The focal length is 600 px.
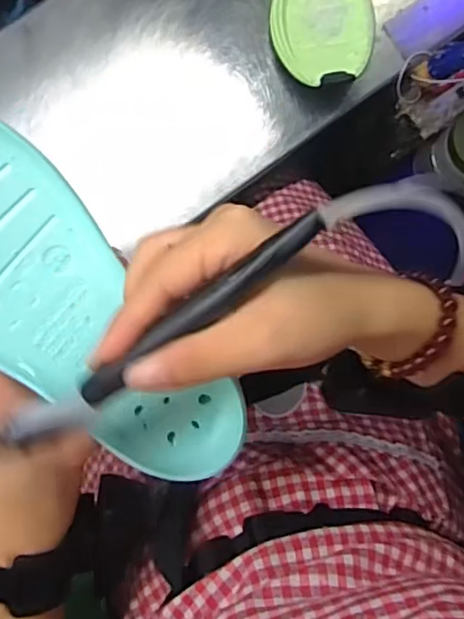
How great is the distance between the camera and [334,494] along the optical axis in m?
0.40

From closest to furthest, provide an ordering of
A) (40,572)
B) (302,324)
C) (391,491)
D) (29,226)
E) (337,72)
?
(302,324)
(29,226)
(40,572)
(391,491)
(337,72)

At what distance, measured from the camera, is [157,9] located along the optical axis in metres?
0.52

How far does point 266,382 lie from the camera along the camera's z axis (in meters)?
0.48

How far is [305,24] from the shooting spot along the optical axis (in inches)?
20.27

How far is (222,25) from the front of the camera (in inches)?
20.72

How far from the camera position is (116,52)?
0.53 meters

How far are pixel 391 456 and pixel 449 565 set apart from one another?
8.3 centimetres

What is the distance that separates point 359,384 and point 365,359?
0.03 metres

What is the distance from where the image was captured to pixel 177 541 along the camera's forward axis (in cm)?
38.0

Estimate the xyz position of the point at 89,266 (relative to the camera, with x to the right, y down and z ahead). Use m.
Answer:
(-0.071, -0.022, 0.295)

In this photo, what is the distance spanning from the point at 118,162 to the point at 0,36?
0.15m

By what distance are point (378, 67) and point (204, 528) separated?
42.7 centimetres

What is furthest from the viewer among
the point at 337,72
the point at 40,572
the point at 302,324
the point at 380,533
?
the point at 337,72

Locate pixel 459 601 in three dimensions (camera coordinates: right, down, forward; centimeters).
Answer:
(10.1, 12.8, 27.3)

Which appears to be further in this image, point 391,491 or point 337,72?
point 337,72

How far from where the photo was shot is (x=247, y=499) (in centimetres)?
39.6

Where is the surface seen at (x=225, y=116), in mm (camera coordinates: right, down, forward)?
(-6, -178, 536)

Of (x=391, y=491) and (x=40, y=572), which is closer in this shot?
(x=40, y=572)

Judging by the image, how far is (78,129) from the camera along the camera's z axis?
52.7 cm

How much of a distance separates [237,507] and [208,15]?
0.42 meters

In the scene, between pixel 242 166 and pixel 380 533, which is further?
pixel 242 166
